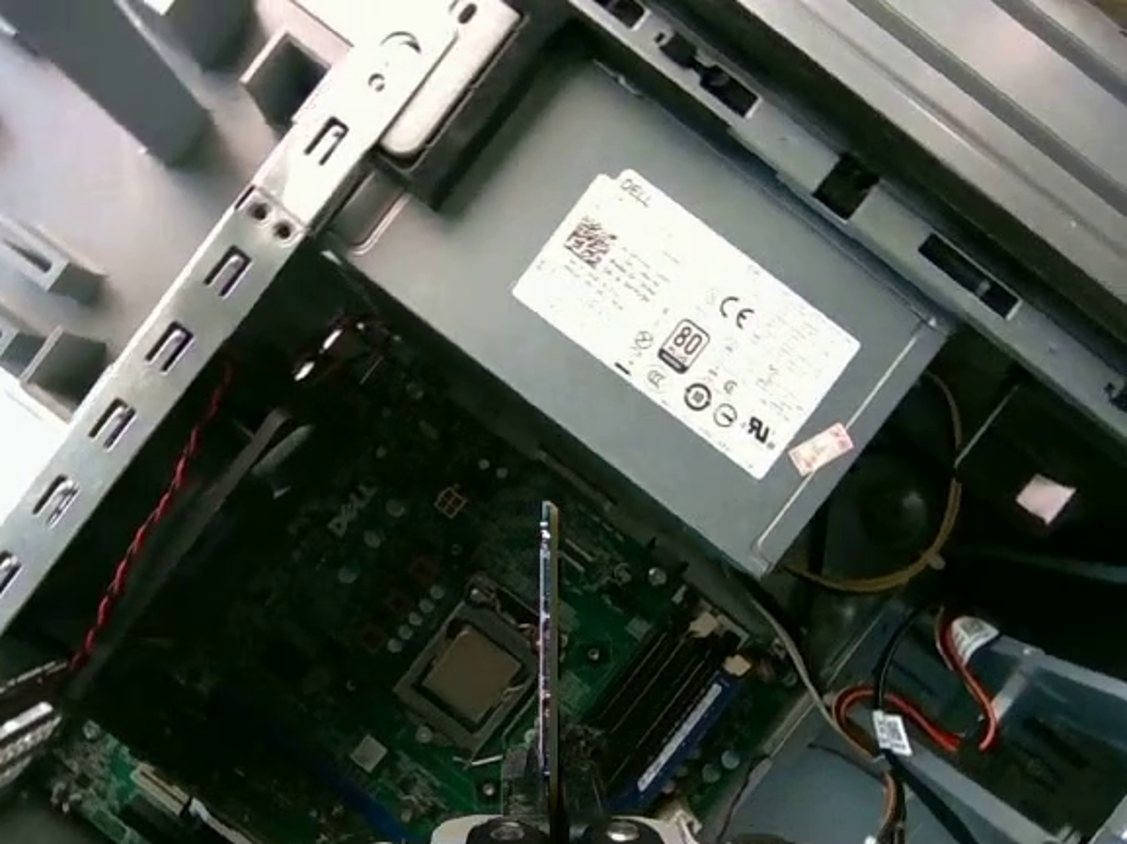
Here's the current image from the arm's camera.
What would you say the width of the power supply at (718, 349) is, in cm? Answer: Just about 8.1 centimeters.
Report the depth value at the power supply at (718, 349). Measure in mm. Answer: I'd estimate 191 millimeters.
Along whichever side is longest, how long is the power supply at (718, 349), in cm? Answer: It's 11.8 centimeters long.
